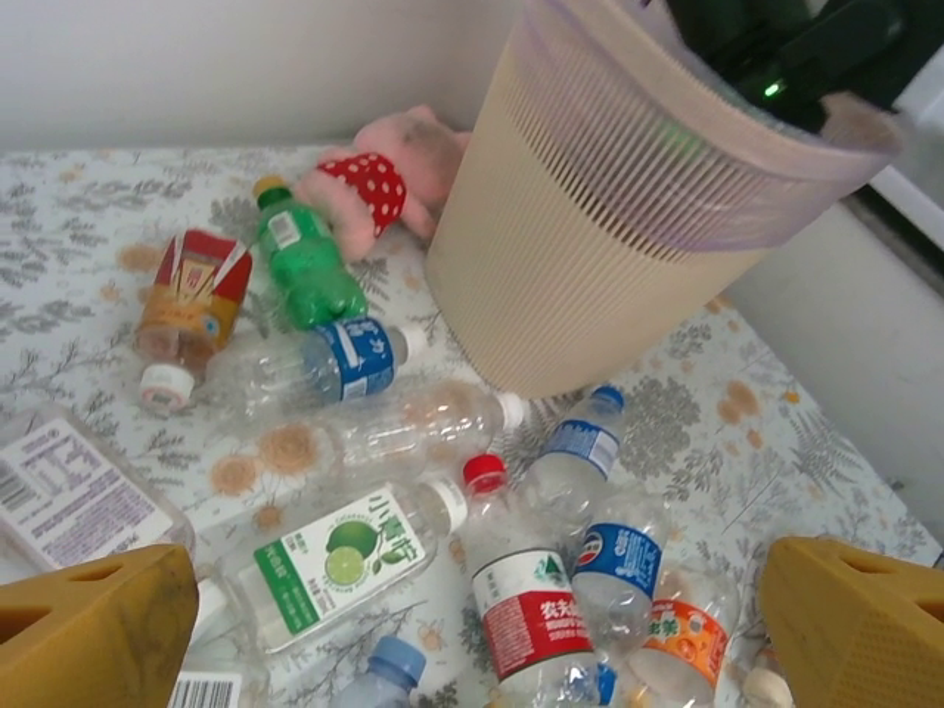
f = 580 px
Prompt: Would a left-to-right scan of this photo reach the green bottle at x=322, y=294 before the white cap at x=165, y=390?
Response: no

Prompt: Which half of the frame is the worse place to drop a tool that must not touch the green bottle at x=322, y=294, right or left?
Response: left

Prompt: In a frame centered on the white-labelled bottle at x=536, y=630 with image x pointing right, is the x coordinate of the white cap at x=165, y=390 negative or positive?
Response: negative

